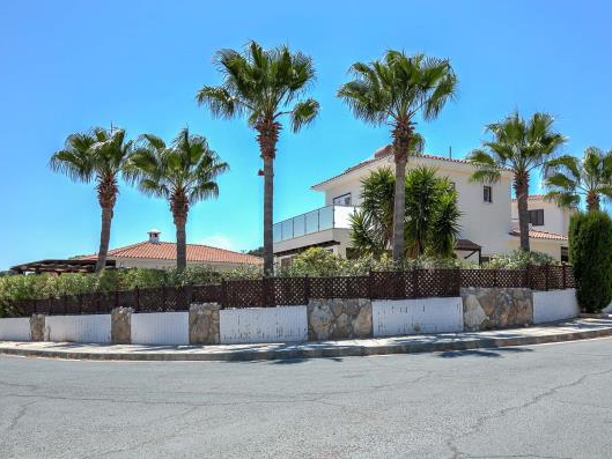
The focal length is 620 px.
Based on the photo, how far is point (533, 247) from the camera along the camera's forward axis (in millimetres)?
35980

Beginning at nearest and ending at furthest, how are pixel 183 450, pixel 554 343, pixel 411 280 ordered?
pixel 183 450 < pixel 554 343 < pixel 411 280

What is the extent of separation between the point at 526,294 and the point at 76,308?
15.5m

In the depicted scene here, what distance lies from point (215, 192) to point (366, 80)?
8487 mm

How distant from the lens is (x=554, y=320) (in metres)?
18.7

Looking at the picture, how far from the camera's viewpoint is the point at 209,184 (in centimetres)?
2482

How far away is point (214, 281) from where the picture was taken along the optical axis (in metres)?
18.3

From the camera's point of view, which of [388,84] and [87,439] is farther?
[388,84]

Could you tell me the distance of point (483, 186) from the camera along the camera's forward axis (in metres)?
32.9

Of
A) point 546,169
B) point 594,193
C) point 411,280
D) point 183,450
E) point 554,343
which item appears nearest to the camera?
point 183,450

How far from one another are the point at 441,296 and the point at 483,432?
1110 cm

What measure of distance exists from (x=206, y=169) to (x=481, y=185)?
51.4 feet

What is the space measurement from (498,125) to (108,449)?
66.3 feet

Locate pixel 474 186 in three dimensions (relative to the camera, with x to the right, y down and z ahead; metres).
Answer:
(8.99, -2.28, 32.63)

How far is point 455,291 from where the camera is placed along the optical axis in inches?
668

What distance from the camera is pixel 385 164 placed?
1184 inches

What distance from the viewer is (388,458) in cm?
524

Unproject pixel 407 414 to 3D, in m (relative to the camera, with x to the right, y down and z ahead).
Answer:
(1.13, 2.06, 6.85)

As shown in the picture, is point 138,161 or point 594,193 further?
point 594,193

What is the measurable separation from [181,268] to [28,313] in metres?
9.10

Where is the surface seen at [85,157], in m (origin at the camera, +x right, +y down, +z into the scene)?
(-9.29, -3.02, 26.27)

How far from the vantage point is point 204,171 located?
24482 millimetres

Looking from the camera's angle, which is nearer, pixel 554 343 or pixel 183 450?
pixel 183 450
